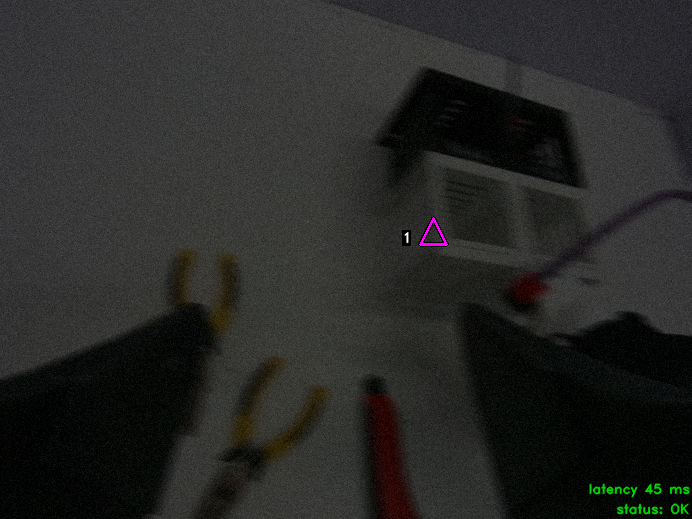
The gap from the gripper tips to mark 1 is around 0.23 m.
